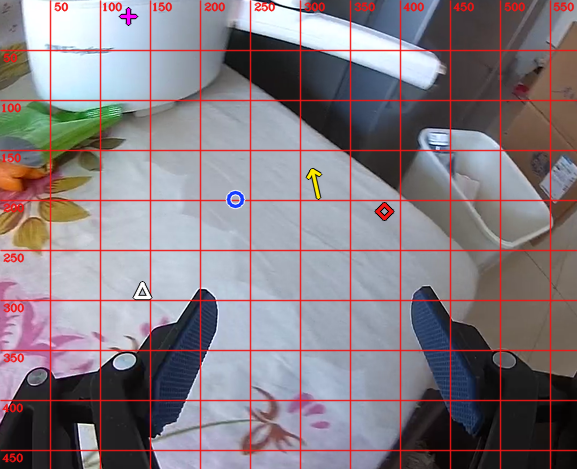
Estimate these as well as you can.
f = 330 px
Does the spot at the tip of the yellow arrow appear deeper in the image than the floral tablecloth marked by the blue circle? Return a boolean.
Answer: True
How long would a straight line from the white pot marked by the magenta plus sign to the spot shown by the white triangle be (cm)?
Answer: 18.9 centimeters.
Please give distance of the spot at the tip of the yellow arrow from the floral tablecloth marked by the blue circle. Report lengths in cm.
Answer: 7.6 centimeters.
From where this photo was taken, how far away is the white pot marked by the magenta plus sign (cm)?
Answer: 17.9 centimeters.
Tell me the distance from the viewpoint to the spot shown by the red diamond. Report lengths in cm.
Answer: 26.9 centimeters.
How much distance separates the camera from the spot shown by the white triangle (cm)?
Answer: 18.3 centimeters.
